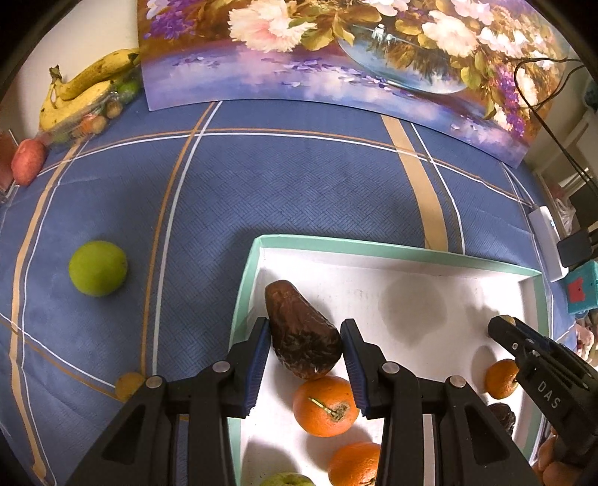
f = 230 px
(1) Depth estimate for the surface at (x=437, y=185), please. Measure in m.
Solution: Maybe 0.185 meters.
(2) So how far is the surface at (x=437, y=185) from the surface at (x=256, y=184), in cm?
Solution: Straight line: 16.6 centimeters.
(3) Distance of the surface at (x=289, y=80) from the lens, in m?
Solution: The surface at (x=289, y=80) sits about 0.192 meters away.
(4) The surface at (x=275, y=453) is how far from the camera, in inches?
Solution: That's 4.1 inches.
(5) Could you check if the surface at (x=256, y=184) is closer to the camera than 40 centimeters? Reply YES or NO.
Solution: YES.
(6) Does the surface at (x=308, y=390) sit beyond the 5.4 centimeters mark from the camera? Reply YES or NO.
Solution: YES.
